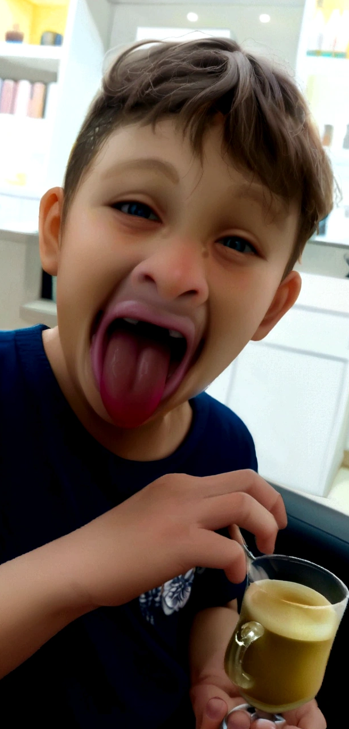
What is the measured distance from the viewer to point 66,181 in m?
0.52

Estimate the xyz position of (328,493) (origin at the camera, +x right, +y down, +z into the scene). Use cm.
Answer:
(56, 47, 221)

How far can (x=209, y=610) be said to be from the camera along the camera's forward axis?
0.67 m

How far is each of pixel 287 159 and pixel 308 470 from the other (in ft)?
6.09

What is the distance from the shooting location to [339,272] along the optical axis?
2.17 meters

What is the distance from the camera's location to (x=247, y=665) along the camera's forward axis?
46 cm

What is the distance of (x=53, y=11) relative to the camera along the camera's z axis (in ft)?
10.5

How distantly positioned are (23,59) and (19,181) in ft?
2.03

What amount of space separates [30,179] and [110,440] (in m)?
2.91

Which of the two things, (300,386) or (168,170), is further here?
(300,386)

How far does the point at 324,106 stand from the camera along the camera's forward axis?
2.49 metres

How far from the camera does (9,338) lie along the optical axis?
1.86 ft

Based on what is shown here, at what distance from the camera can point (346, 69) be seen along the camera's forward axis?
2367mm

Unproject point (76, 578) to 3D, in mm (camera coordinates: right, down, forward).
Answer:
(-63, 136, 384)

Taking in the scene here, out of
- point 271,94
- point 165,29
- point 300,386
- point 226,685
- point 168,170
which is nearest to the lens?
point 168,170

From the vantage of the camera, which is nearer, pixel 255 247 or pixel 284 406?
pixel 255 247

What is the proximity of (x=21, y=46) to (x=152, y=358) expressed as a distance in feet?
10.4

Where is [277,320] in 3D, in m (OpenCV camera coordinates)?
(0.10, -0.04, 0.60)

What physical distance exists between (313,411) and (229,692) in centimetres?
163

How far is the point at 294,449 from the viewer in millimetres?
2187

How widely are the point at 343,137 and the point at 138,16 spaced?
4.30 ft

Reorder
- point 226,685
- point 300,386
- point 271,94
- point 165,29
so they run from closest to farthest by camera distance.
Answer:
1. point 271,94
2. point 226,685
3. point 300,386
4. point 165,29

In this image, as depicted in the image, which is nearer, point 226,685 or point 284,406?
point 226,685
